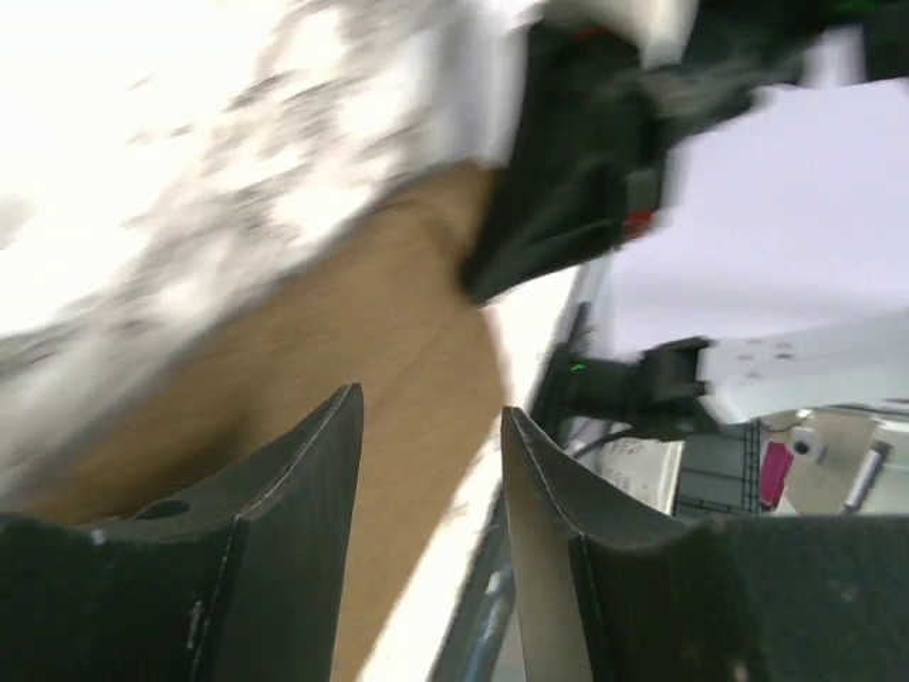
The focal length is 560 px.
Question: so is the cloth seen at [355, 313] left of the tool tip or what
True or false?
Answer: true

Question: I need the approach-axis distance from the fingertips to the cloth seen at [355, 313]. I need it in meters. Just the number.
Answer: 0.053

